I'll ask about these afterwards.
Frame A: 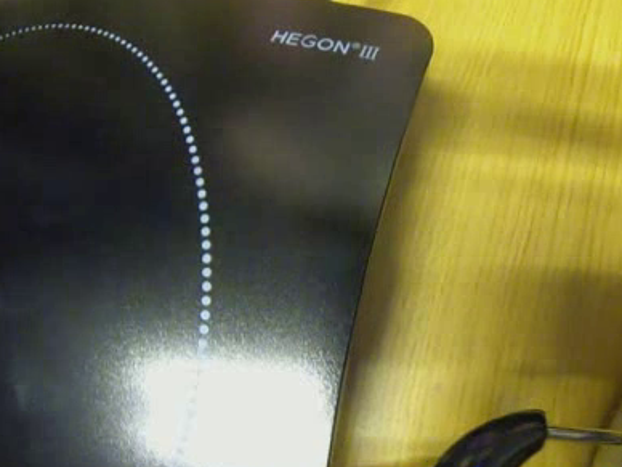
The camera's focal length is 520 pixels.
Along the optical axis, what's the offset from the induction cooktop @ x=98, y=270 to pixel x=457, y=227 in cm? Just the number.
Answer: 4.4
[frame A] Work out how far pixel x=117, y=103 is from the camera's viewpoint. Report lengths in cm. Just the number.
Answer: 15.1
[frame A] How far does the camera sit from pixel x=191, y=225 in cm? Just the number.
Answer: 13.7
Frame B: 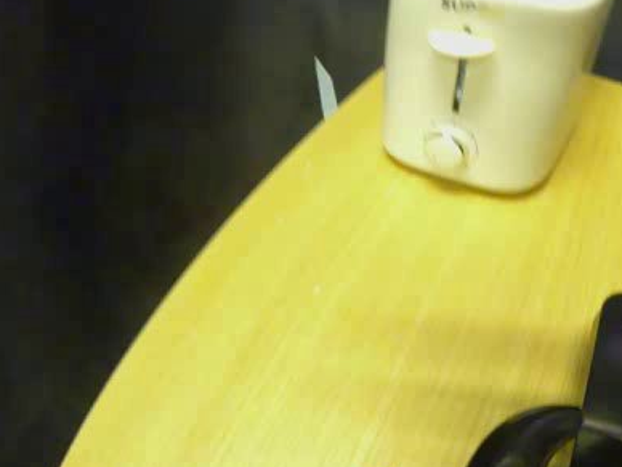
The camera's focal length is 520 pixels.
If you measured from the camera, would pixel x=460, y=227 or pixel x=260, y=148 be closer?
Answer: pixel x=460, y=227
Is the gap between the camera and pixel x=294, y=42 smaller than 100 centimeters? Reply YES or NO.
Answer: YES
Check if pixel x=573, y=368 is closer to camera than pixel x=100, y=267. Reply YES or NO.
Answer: YES
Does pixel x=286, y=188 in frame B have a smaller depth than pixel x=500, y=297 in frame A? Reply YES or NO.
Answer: NO
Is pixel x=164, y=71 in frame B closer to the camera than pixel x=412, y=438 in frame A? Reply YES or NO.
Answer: NO
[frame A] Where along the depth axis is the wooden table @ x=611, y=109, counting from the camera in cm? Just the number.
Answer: 18.7
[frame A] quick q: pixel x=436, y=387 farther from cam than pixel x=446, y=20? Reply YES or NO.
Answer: NO
